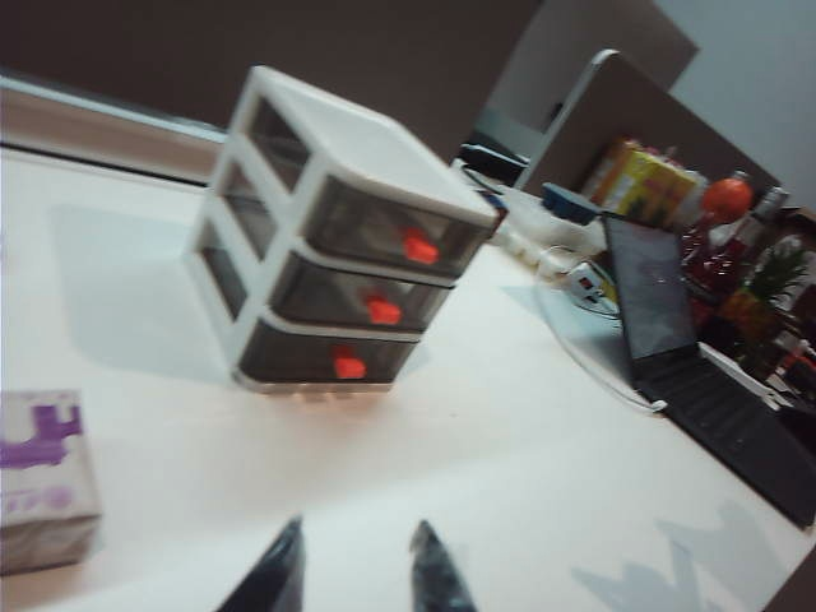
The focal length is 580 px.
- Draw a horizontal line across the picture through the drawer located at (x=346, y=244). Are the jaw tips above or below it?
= below
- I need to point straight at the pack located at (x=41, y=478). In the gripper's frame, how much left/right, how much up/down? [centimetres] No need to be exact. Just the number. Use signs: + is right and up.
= [-14, -9]
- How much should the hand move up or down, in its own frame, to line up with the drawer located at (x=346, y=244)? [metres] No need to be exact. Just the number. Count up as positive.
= -0.05
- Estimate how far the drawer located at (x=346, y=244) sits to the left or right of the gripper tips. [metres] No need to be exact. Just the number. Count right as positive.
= -0.04
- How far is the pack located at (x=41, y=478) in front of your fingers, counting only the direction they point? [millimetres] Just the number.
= 99
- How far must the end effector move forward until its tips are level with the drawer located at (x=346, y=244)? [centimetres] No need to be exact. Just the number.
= 25
